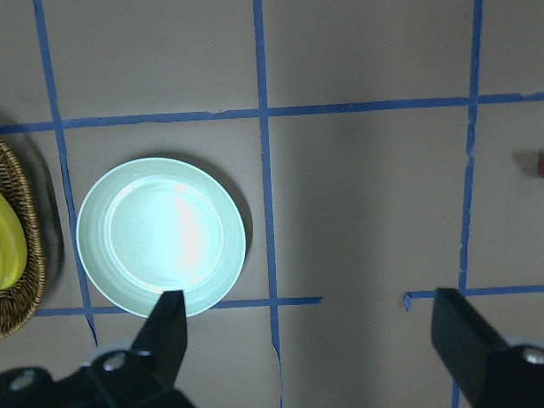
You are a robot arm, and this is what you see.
Input: Tell which is farther away: point (391, 101) or point (24, 339).
A: point (391, 101) B: point (24, 339)
Output: B
Input: Compute the depth of point (486, 154) in camera coordinates.
A: 32 cm B: 22 cm C: 48 cm D: 70 cm
Output: C
Input: What's the distance from my viewpoint to point (535, 248)?
A: 207 cm B: 129 cm C: 50 cm D: 81 cm
Output: C
